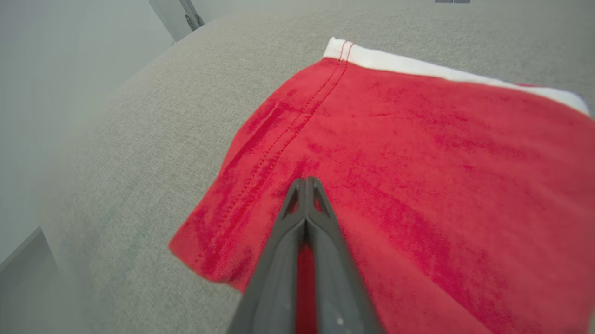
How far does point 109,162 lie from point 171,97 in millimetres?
107

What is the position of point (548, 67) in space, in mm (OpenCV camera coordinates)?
(203, -79, 172)

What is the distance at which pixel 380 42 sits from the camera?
0.811ft

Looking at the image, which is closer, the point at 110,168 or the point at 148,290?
the point at 148,290

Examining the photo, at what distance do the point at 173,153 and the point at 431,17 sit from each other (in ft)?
1.045

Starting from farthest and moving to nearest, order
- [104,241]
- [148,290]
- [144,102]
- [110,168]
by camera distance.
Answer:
[144,102] → [110,168] → [104,241] → [148,290]

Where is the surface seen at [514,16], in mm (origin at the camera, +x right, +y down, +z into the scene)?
(230, -158, 226)

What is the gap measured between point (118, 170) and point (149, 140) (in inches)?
1.73

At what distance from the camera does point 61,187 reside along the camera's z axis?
254 millimetres

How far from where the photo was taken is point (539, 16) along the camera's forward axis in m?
0.216

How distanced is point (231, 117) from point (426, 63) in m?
0.190

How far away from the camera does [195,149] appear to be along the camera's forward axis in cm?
21.7

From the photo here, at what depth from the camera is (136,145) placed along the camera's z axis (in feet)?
0.822

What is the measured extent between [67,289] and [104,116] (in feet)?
0.796

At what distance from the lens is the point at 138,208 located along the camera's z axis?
0.650 ft

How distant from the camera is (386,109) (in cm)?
18.5

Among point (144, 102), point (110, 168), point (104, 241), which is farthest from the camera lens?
point (144, 102)

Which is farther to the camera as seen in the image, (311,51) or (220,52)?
(220,52)

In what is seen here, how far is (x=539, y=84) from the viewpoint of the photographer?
16.2cm

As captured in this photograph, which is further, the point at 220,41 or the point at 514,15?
the point at 220,41

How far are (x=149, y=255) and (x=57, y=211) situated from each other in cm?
15.9

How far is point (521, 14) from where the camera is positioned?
8.83 inches

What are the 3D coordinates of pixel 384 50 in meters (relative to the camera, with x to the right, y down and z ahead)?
(0.092, -0.120, 0.236)
